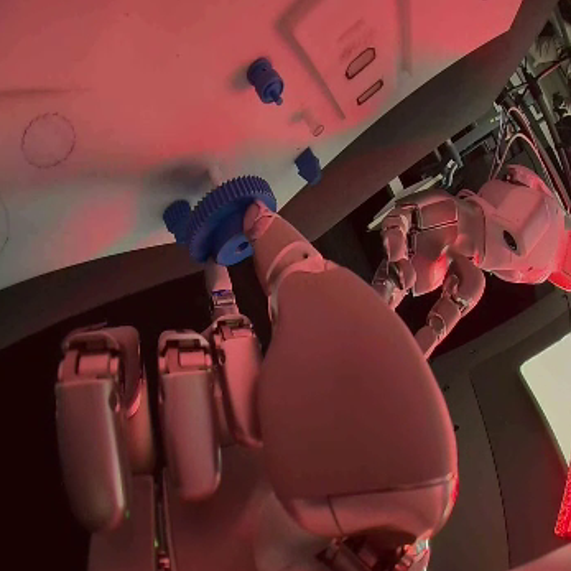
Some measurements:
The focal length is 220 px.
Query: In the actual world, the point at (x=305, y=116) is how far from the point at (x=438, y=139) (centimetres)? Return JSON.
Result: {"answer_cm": 45.0}
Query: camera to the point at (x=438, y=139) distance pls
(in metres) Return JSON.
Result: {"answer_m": 0.399}
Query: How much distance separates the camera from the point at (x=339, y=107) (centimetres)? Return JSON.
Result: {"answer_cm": 14.8}
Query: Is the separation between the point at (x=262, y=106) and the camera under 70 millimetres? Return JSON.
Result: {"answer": false}
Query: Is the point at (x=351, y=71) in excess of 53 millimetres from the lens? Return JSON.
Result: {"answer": true}
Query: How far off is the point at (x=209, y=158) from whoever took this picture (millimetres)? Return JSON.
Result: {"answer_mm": 133}
